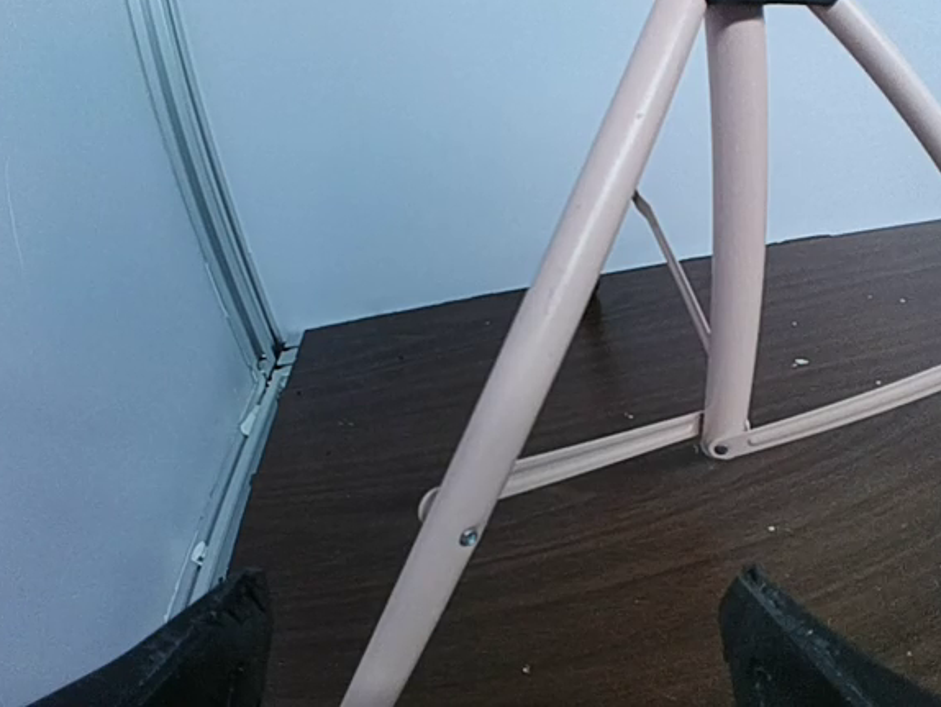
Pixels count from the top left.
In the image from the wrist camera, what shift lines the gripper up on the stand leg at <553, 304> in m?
0.01 meters right, 0.04 meters up.
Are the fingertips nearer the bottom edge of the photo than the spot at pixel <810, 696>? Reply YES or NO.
NO.
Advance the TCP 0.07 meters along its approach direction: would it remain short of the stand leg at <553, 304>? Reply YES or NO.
NO.
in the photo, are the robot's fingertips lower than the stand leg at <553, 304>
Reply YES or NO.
YES.
